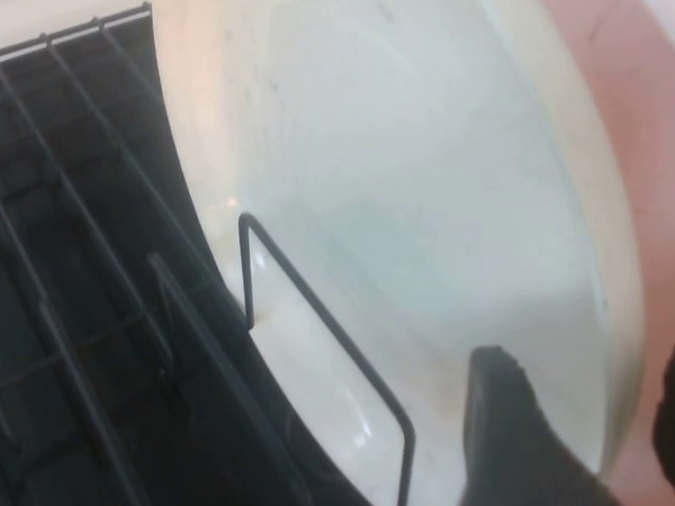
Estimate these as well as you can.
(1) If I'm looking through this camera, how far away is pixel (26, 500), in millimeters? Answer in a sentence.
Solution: In this image, the depth of pixel (26, 500) is roughly 227 millimeters.
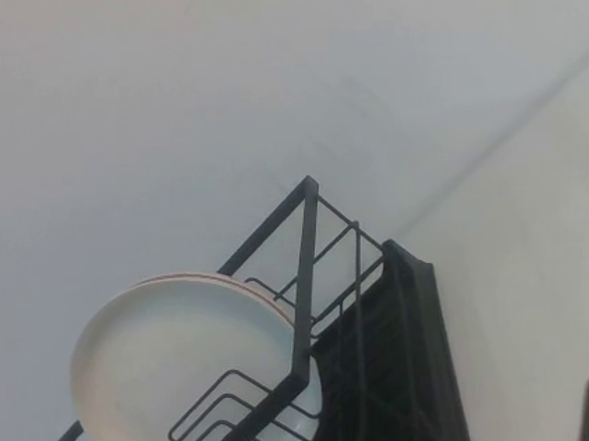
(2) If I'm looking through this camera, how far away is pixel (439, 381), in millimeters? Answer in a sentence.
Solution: In this image, the depth of pixel (439, 381) is roughly 529 millimeters.
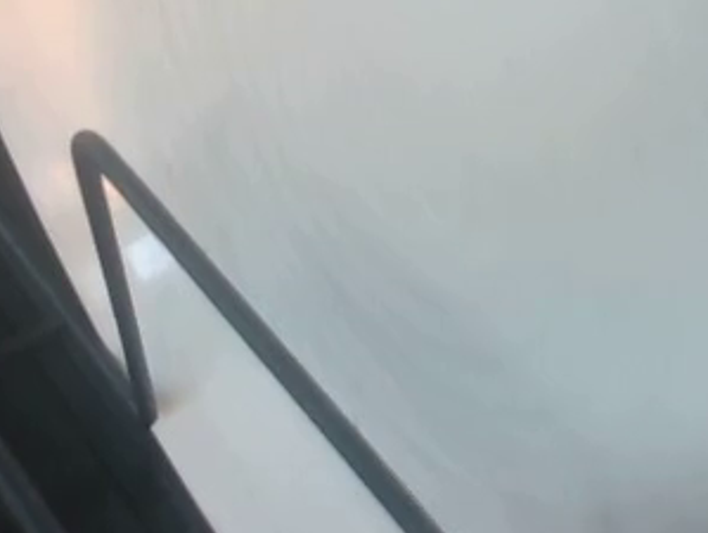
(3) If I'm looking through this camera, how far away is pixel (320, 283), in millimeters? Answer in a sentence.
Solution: In this image, the depth of pixel (320, 283) is roughly 198 millimeters.
